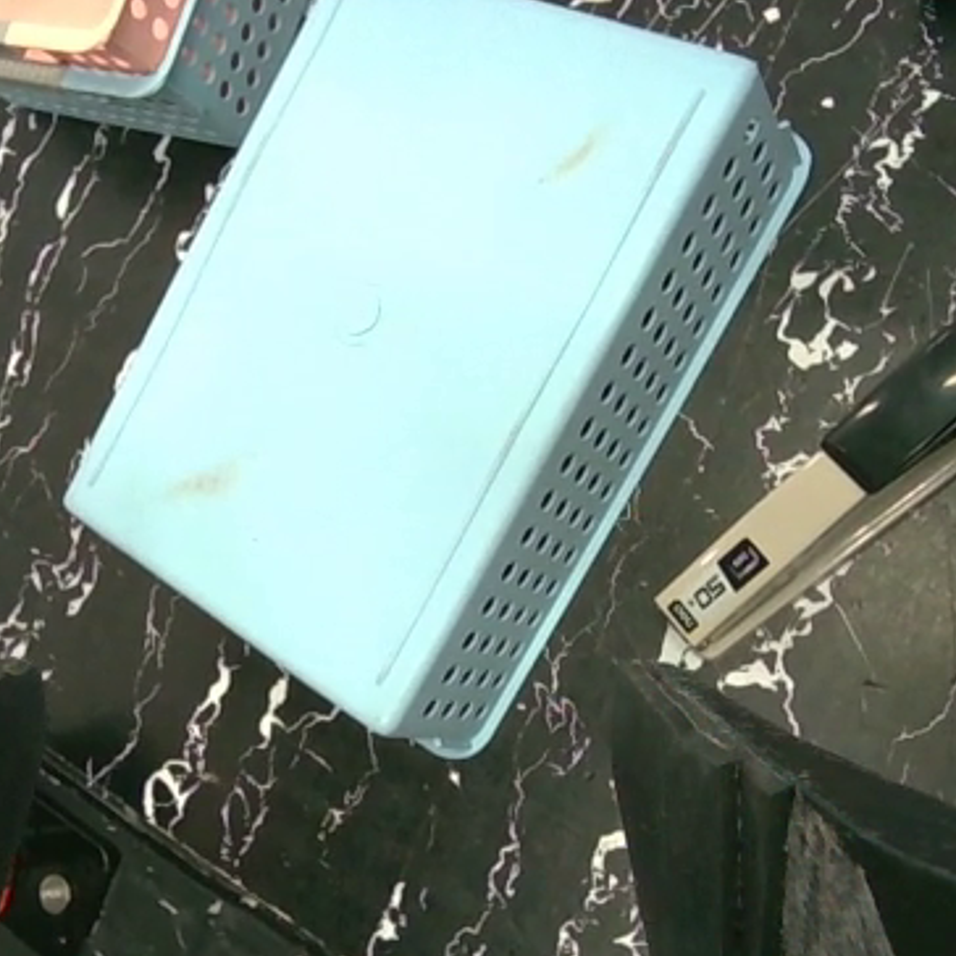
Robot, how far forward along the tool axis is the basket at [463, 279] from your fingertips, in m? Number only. 0.239
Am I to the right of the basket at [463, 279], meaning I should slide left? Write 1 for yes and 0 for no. 0
